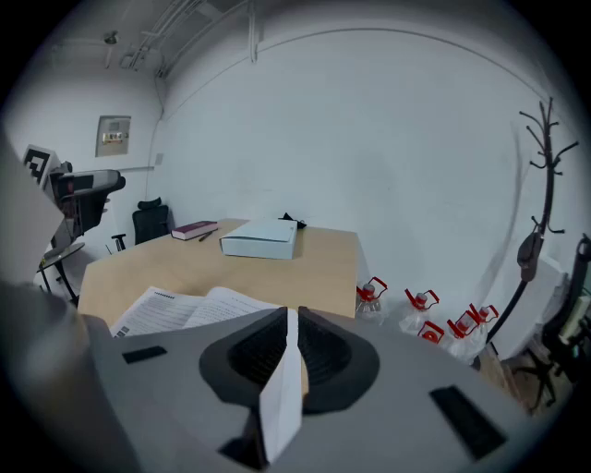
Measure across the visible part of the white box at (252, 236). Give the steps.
Actual span ≈ 22.5 cm
Edges: (226, 235), (295, 240)
Span in pixels = √((295 − 226)² + (240 − 235)²) = 69 px
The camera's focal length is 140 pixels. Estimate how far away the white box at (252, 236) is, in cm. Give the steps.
Distance from the camera = focal length × actual span ÷ span in pixels = 140 × 22.5 ÷ 69 = 45.7 cm
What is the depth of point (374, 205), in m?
0.65
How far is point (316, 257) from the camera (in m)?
0.46
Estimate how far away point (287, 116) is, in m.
0.66
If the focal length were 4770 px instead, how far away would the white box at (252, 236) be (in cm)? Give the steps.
Distance from the camera = focal length × actual span ÷ span in pixels = 4770 × 22.5 ÷ 69 = 1555.4 cm
